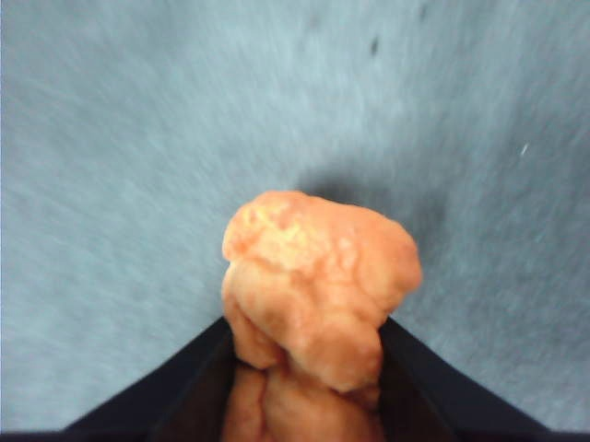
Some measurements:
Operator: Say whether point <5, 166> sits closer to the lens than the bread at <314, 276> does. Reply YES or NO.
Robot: NO
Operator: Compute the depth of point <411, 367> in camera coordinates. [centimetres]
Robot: About 8.5cm from the camera.
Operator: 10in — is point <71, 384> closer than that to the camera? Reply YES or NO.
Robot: YES
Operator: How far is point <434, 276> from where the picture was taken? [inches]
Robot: Somewhere near 5.7in.
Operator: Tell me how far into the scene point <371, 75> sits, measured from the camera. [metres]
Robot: Depth: 0.153m.
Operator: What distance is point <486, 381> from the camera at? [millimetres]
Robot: I'd say 140mm.
